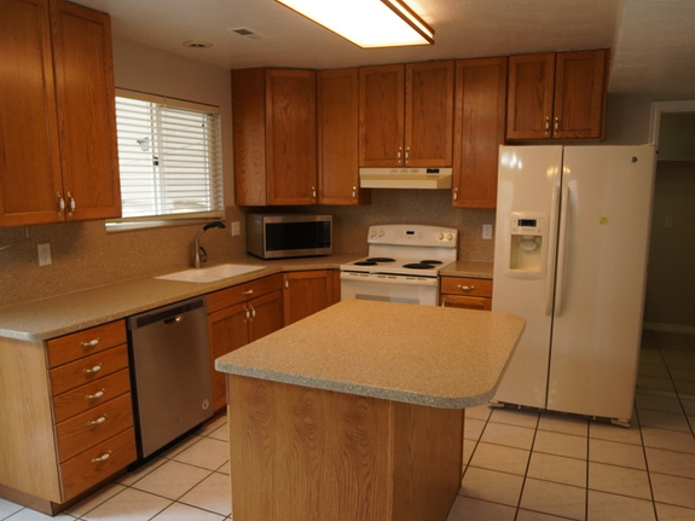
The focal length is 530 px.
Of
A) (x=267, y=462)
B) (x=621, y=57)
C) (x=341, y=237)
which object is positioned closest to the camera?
(x=267, y=462)

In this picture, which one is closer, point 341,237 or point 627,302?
point 627,302

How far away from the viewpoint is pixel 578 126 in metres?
3.55

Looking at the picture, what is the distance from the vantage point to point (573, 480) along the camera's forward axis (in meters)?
2.69

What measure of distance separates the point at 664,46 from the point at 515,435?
2.22 m

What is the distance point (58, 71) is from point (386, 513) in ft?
8.10

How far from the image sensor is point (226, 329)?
3395mm

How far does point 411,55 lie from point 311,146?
104cm

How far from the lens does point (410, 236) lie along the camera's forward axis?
14.3 feet

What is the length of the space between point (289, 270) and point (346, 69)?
1.60 metres

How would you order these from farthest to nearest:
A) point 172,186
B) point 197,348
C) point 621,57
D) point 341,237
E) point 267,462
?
1. point 341,237
2. point 172,186
3. point 197,348
4. point 621,57
5. point 267,462

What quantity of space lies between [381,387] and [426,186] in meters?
2.63

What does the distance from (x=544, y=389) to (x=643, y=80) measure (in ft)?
6.52

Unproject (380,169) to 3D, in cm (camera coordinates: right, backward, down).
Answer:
(26, -413, -69)

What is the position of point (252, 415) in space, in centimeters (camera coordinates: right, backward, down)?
(-33, -184, 54)

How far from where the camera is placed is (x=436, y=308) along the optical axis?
2.53 m

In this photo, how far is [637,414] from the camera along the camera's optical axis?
3.47 meters

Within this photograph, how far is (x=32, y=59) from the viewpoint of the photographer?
8.16 ft

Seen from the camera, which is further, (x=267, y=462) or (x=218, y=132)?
(x=218, y=132)

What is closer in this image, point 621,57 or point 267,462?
point 267,462

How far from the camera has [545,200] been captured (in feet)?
10.7

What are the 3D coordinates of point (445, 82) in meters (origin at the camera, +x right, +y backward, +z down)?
(0.71, -3.85, -1.27)

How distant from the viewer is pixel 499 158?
3.44 metres
